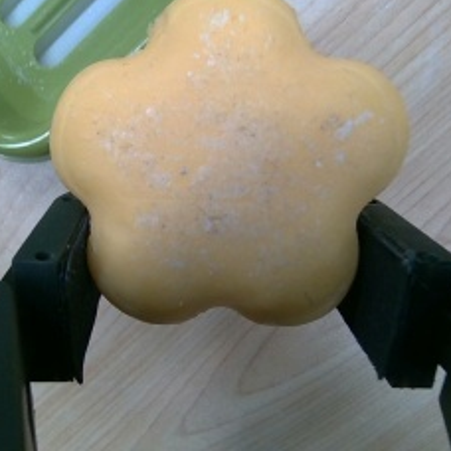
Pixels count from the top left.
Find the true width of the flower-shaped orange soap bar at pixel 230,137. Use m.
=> I'd say 0.059 m.
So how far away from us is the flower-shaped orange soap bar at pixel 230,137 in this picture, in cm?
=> Close to 6.9 cm.
